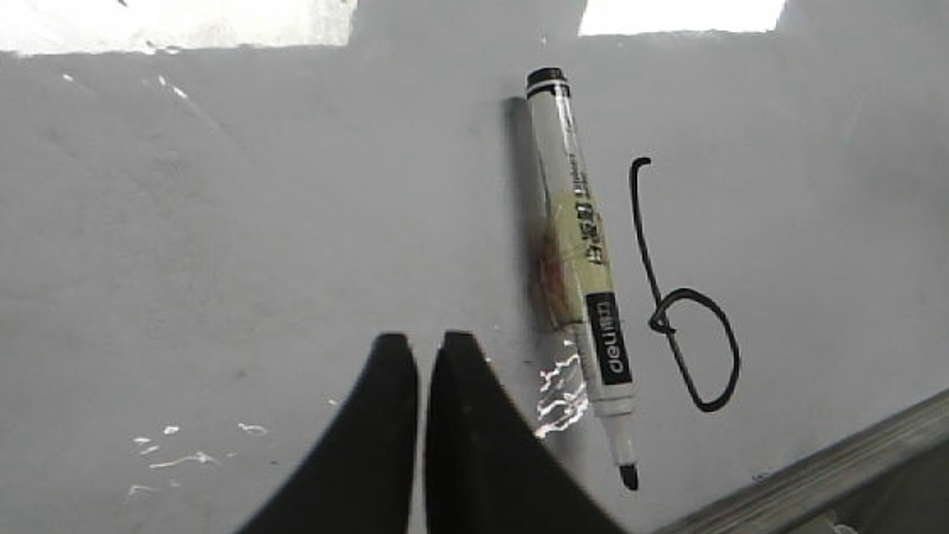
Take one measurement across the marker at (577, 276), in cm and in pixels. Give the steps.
Physical span ≈ 12.4 cm
Opposite edges: (538, 70), (608, 438)
Span in pixels = √((608 − 538)² + (438 − 70)²) = 375 px
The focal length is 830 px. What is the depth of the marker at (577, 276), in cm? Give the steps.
Distance = focal length × physical span ÷ span in pixels = 830 × 12.4 ÷ 375 = 27.4 cm
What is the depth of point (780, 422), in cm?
32.8
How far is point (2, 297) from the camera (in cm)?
19.7
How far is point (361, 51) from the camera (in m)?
0.27
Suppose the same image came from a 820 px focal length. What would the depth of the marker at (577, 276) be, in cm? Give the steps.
Distance = focal length × physical span ÷ span in pixels = 820 × 12.4 ÷ 375 = 27.1 cm
